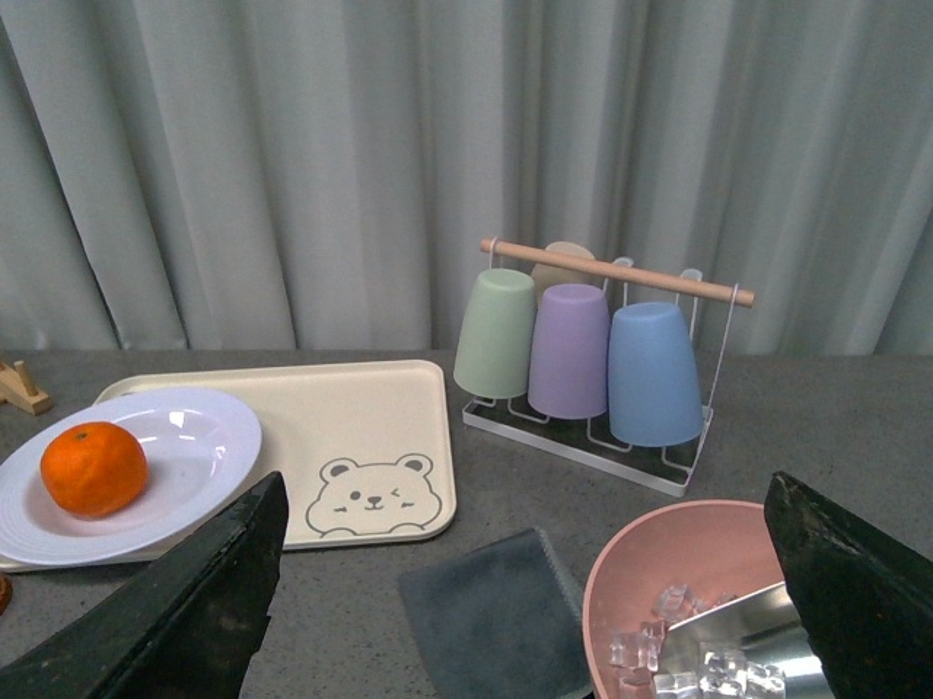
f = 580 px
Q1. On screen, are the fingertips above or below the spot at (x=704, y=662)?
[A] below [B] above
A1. [B]

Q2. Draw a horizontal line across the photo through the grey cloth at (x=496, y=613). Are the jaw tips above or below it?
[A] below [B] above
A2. [B]

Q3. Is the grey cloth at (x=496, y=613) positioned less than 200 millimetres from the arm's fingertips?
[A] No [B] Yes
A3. [A]

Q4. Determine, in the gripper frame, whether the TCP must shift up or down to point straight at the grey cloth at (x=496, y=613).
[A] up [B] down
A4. [B]

